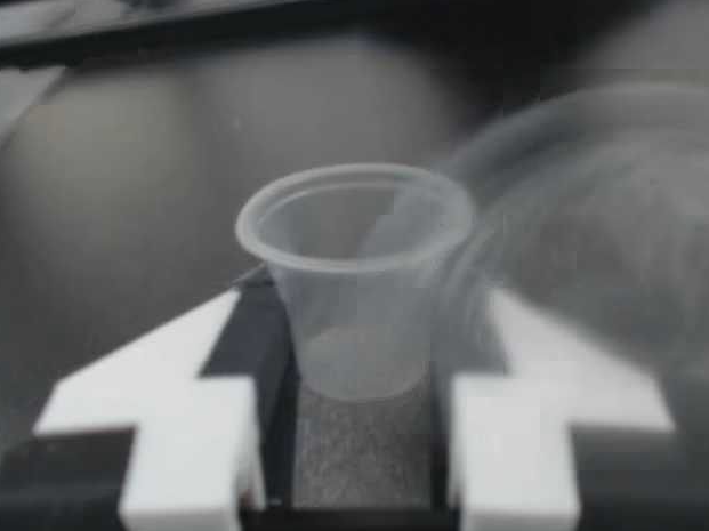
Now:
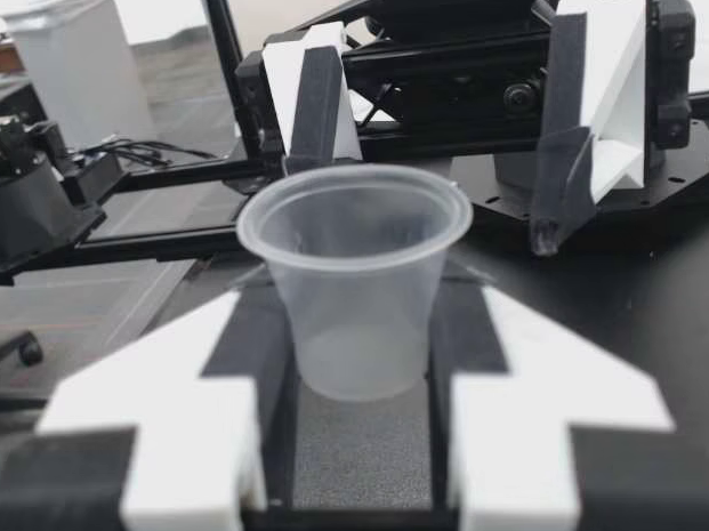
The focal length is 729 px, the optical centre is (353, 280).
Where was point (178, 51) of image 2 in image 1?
out of view
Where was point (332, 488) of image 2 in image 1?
[194, 279]
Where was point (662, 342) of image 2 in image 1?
[595, 114]
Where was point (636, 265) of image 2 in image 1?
[570, 45]
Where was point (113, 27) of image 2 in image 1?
out of view
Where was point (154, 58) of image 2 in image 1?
out of view
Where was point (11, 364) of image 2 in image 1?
out of view
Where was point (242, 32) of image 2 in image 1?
out of view
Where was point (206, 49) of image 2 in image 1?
out of view
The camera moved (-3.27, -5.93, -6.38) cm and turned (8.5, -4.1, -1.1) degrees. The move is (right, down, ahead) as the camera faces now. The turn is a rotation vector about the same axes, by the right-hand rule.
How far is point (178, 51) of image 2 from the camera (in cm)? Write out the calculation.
Same point in image 1: out of view, so can't triangulate
Estimated depth: about 501.4 cm
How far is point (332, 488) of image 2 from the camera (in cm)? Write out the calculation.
Same point in image 1: (194, 279)
Lens distortion: small
Without the rotation = (194, 279) rotated by (-8.5, 4.1, 1.1) degrees = (246, 385)
Shift in y = 385 - 488 = -103 px
Pixels from centre = 385 - 280 = 105 px
Depth = (focal length * move down - pixels from centre * move ahead) / shift = (729 * (-5.93) - 105 * (-6.38)) / (-103) = (-4322.97 - (-669.9)) / (-103) = -3653.07 / (-103) = 35.5 cm
